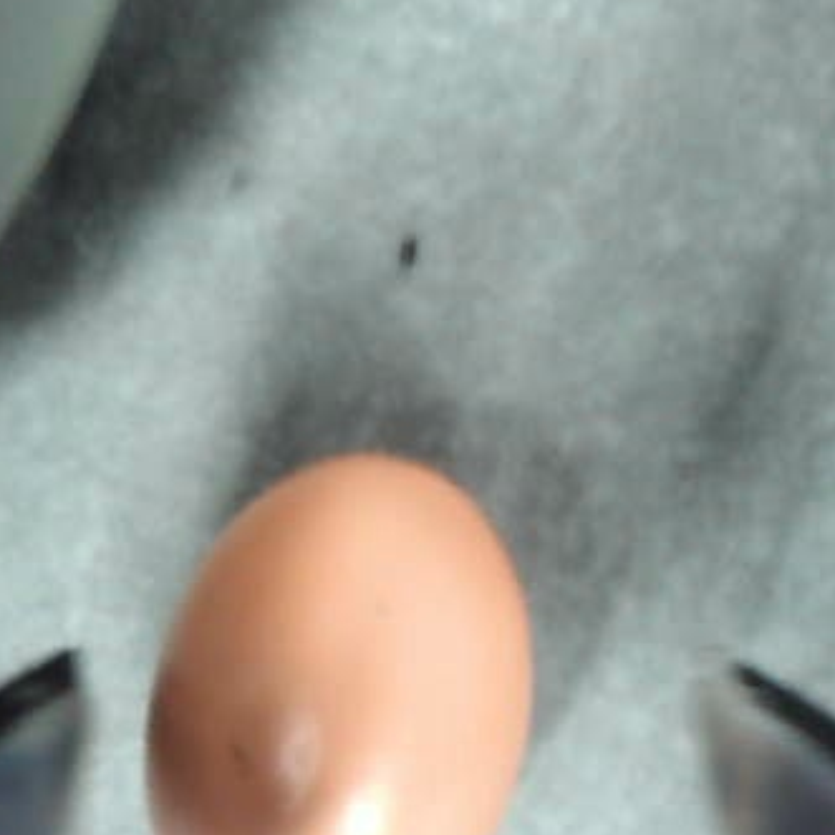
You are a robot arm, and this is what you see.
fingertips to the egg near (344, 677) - 1.6 centimetres
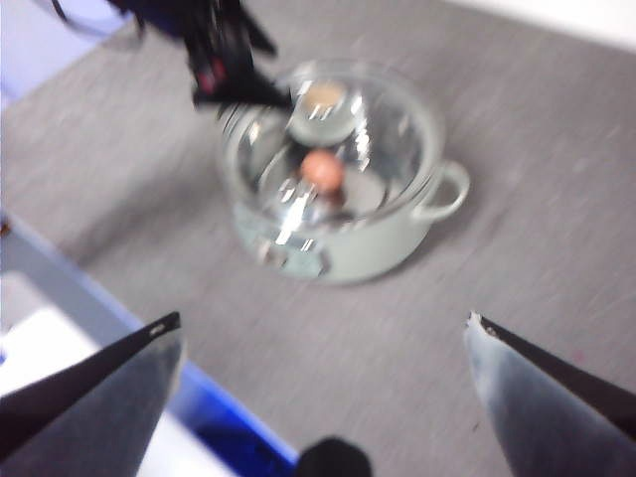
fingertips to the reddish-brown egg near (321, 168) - 40.1 centimetres
